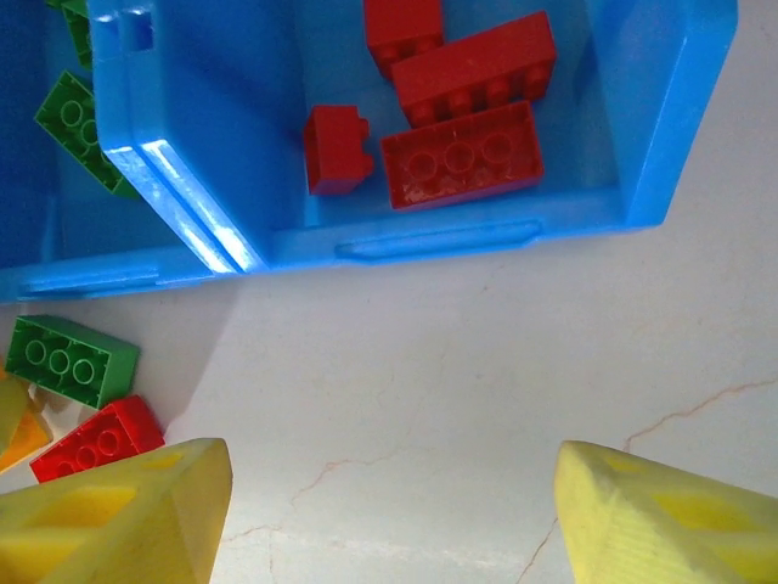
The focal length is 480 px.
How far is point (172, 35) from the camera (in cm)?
14.0
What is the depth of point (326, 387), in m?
0.239
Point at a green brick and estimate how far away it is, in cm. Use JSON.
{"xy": [66, 358], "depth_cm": 25.4}
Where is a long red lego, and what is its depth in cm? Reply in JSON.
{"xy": [123, 431], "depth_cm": 24.4}
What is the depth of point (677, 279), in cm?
20.5
